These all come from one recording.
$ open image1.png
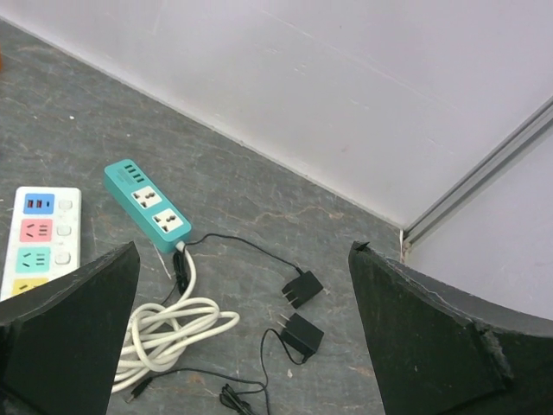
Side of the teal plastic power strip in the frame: left.
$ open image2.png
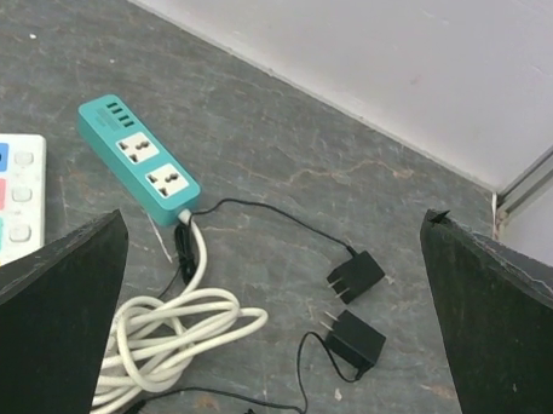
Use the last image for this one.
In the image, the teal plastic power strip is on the left.
